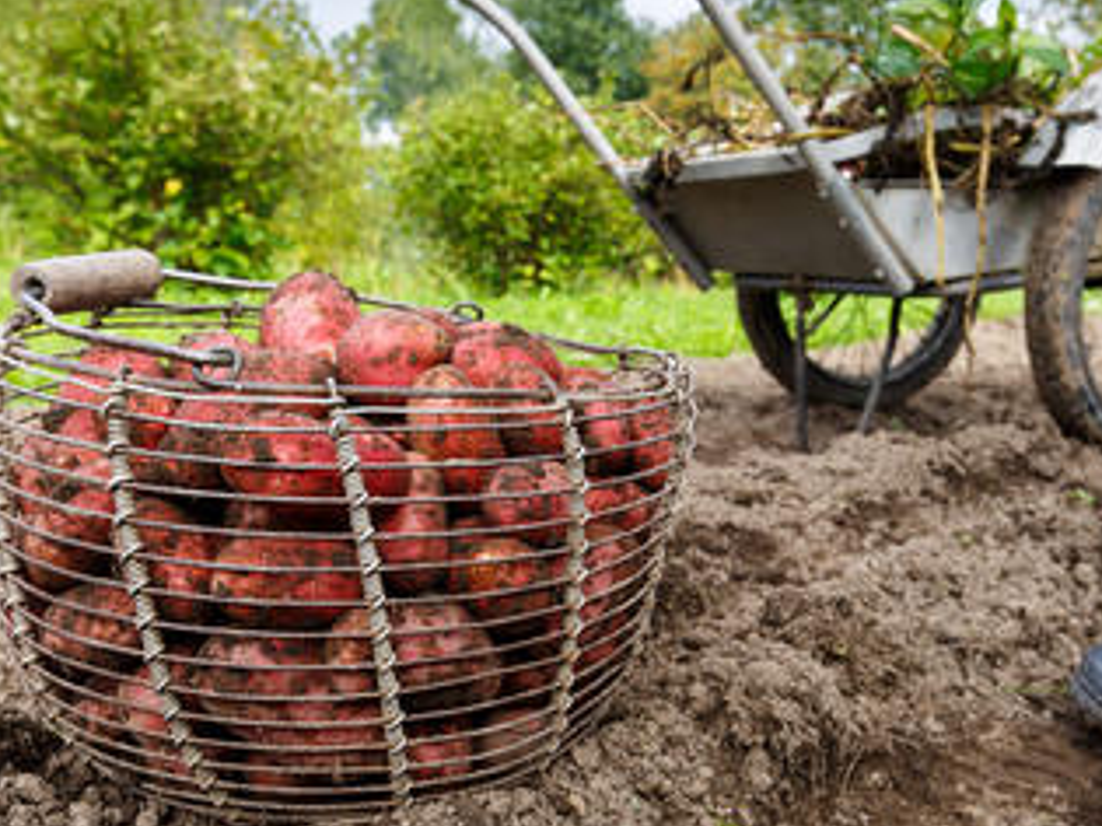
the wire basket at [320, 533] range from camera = 65.6 cm.
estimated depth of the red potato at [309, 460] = 65.3 cm.
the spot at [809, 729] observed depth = 85.6 cm.
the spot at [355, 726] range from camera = 68.0 cm.
